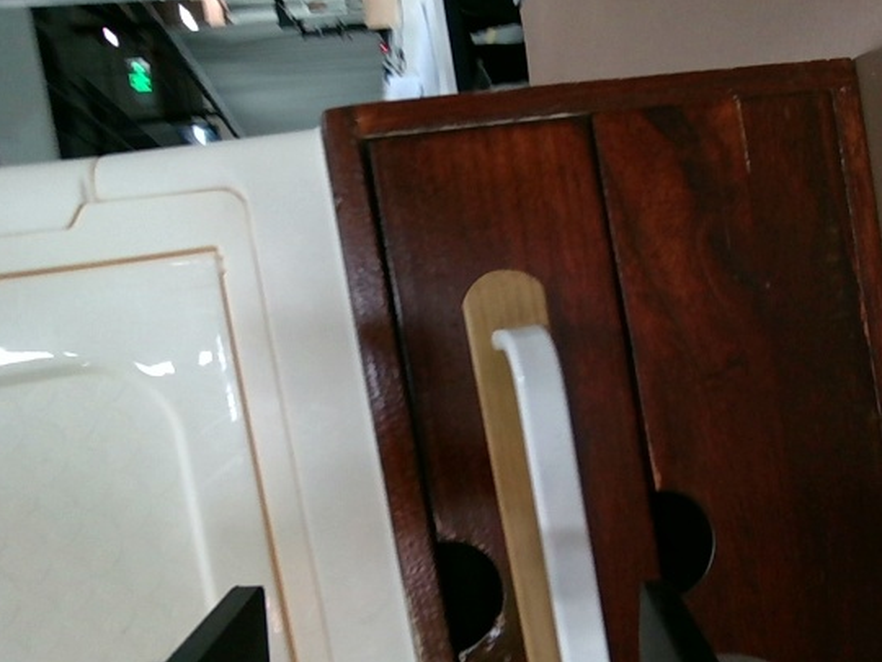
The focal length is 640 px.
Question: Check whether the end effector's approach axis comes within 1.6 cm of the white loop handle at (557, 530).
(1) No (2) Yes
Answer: (1) No

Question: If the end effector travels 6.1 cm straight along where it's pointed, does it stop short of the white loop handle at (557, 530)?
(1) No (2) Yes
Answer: (1) No

